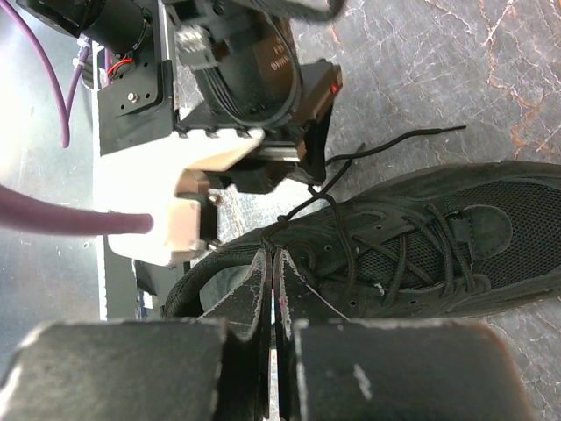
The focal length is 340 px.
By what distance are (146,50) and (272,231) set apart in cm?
30.3

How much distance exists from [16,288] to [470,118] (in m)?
0.575

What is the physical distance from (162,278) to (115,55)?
274 mm

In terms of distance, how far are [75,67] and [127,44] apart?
11.6 cm

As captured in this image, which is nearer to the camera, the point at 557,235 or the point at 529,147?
the point at 557,235

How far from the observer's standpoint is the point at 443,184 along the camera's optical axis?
0.204 m

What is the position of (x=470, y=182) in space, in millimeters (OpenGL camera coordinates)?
(111, 17, -198)

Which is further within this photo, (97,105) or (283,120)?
(97,105)

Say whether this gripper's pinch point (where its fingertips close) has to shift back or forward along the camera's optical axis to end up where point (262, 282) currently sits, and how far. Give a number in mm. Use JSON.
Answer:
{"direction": "back", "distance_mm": 43}

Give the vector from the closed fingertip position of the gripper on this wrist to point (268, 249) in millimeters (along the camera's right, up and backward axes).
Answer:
(-4, -2, -55)

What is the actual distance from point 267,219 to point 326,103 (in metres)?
0.142

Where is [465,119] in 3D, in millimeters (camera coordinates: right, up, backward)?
(140, 69, -256)

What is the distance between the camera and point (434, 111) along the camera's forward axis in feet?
0.873

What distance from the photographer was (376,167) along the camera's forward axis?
28.1 cm

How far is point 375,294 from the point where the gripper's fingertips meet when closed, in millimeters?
59

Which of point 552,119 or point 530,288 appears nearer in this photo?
point 530,288

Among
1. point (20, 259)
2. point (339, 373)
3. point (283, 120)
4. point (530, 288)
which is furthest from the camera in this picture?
point (20, 259)

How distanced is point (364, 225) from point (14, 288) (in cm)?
50.5

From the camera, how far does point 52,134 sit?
47.2cm

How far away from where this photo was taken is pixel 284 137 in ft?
0.523

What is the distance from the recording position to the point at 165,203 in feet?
0.421

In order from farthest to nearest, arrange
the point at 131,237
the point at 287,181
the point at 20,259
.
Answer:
the point at 20,259
the point at 287,181
the point at 131,237

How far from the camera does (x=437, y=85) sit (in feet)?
0.875

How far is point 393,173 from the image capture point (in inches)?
10.81

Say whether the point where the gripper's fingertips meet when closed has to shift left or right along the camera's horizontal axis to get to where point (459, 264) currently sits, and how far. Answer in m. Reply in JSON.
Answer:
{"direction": "right", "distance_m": 0.094}

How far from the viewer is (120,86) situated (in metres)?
0.412

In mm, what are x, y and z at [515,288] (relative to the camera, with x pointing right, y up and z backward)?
(126, -41, -181)
